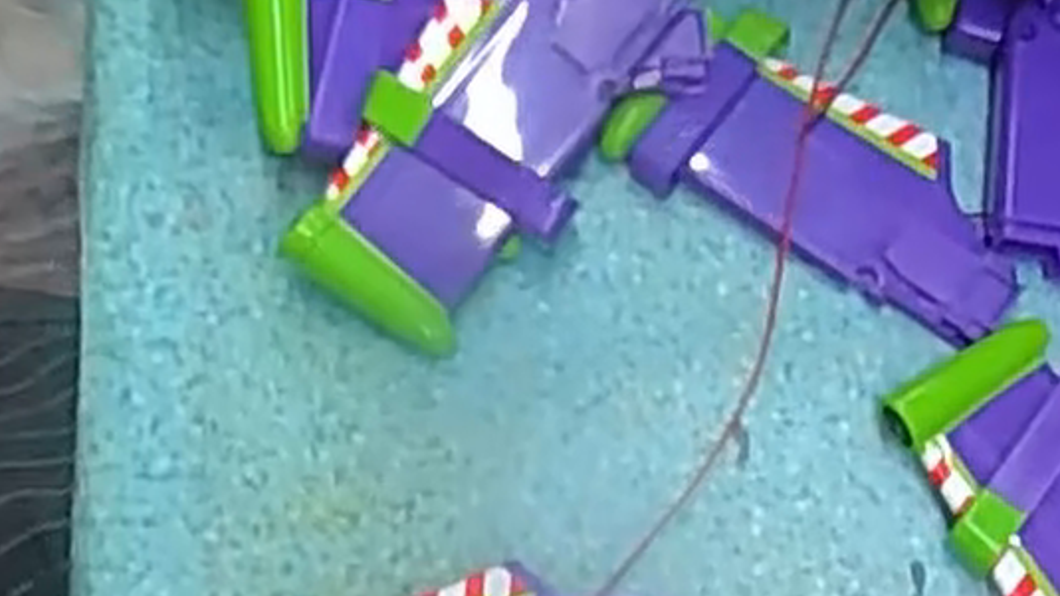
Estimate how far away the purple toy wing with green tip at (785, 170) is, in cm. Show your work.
Endpoints: (622, 105), (1012, 305)
Physical size: about 9.0 cm
Apparent size = sqrt((1012 - 622)^2 + (305 - 105)^2) = 438 px
Focal length: about 1540 px
Distance from the camera = focal length * physical size / apparent size = 1540 * 9.0 / 438 = 31.6 cm
